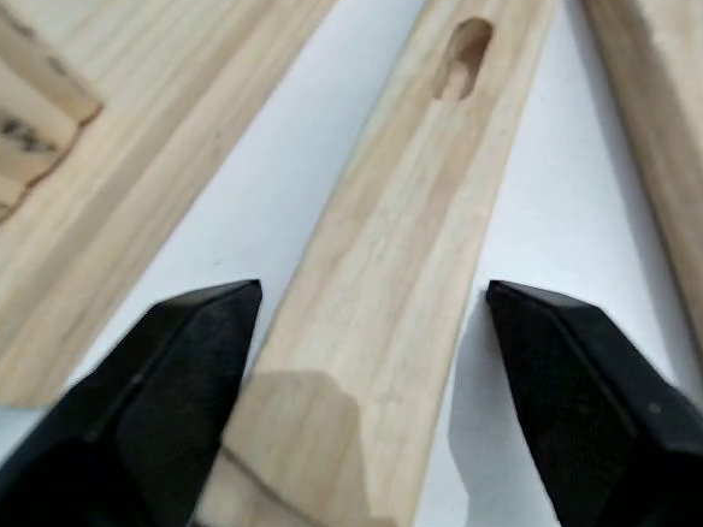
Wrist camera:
- What's the distance between point (217, 128) and the slotted leg at (418, 177)? A rough figure will do. Write numbers in words.
- Seven centimetres
- Find the depth of the slotted leg at (418, 177). A rough figure will do. Write numbers in words.
- Nine centimetres
- depth from camera for point (177, 252)
A rough figure will do. Write numbers in words.
- Eleven centimetres
